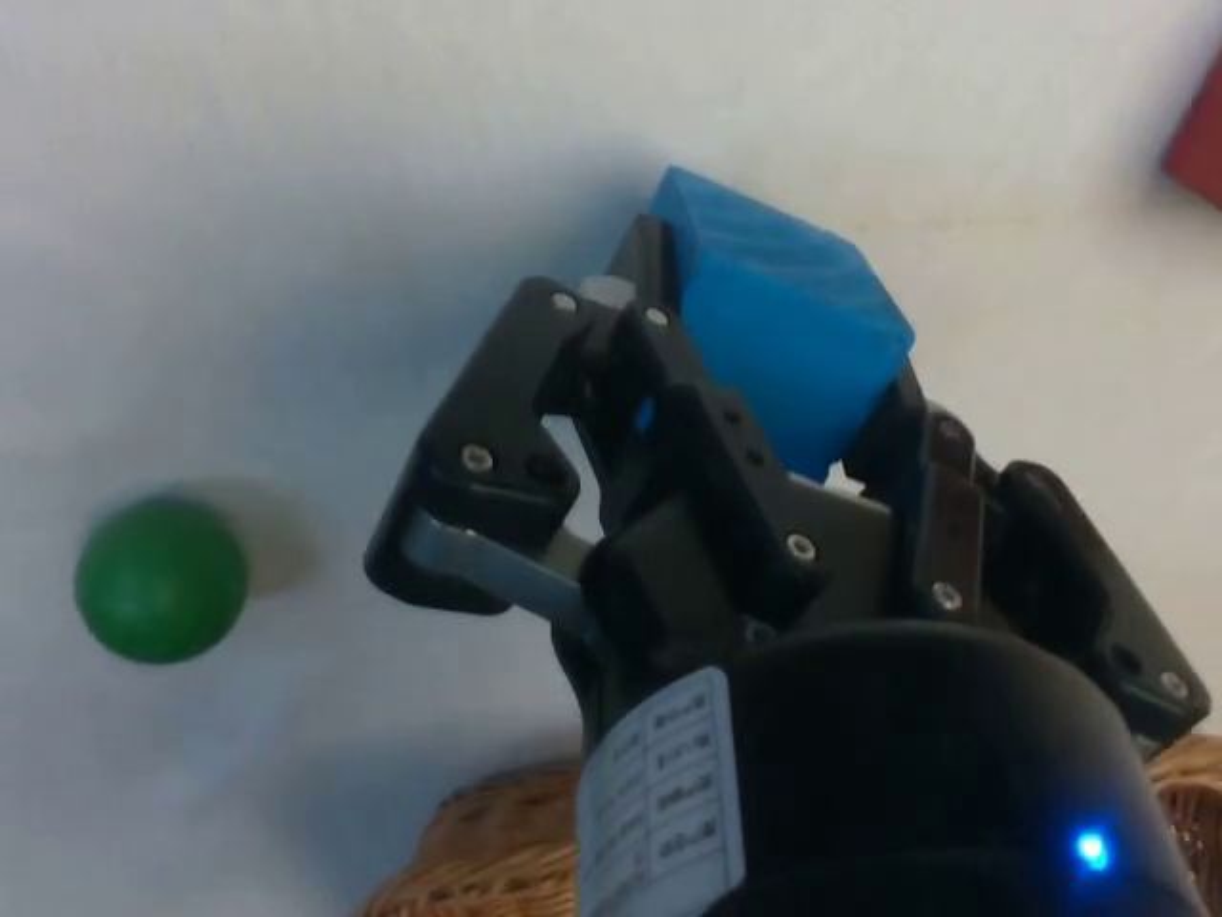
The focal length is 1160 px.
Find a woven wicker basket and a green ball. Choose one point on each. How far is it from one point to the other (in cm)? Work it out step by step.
Woven wicker basket: at (499, 849), depth ≈ 34.7 cm
Green ball: at (163, 577), depth ≈ 28.7 cm
Offset in the image plane ≈ 11.5 cm
Depth offset = 34.7 - 28.7 = 6.0 cm
Distance = √(offset in the image plane² + depth offset²) = √(11.5² + 6.0²) = 13.0 cm
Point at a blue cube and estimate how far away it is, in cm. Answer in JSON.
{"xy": [795, 325], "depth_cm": 21.2}
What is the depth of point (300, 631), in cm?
34.9
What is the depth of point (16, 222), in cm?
26.9
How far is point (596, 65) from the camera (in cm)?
26.4
